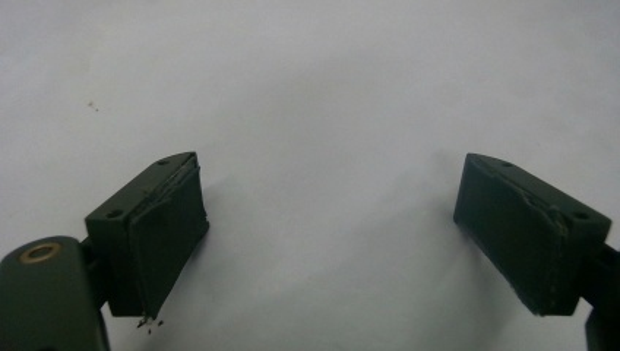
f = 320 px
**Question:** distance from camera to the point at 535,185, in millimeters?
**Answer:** 72 mm

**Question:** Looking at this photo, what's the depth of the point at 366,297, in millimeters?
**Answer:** 94 mm

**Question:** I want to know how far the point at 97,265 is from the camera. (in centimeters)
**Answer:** 6.1 cm

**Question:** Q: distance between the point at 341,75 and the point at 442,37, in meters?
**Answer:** 0.050 m

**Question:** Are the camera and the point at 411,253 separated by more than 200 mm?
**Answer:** No

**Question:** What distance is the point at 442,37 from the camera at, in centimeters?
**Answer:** 13.8 cm

